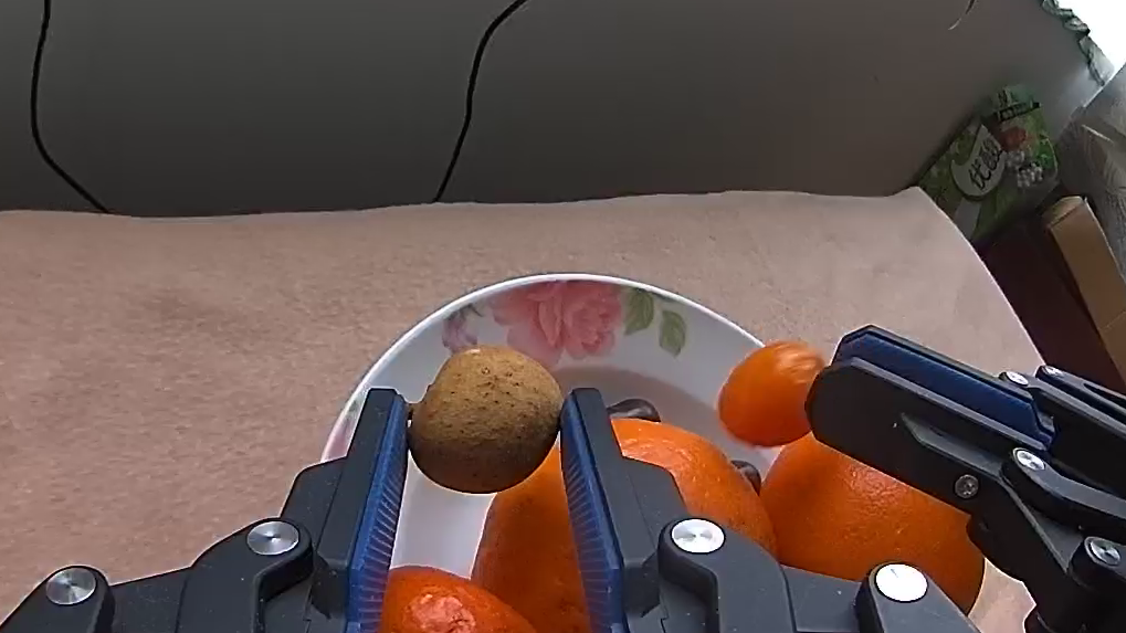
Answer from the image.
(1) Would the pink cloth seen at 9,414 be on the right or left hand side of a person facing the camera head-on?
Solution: right
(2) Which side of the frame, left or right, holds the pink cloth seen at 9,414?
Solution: left
